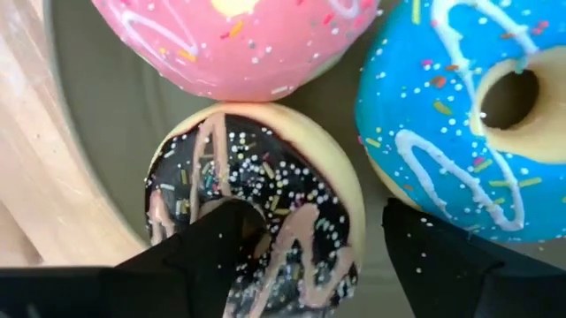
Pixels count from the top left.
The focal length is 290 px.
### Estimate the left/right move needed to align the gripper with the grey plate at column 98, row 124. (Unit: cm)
9.7 centimeters left

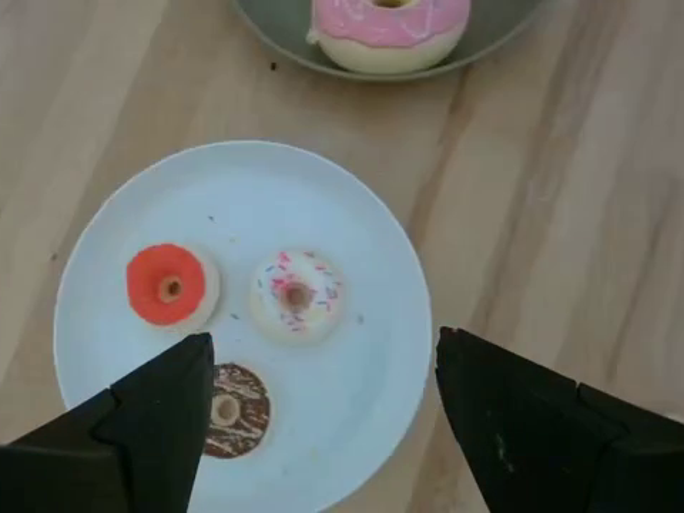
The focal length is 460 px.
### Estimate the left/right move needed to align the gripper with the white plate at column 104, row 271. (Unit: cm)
10.9 centimeters left

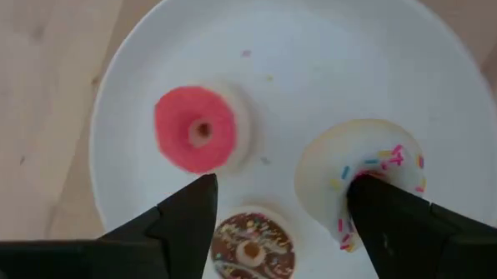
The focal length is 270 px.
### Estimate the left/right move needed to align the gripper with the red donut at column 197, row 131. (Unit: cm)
4.0 centimeters left

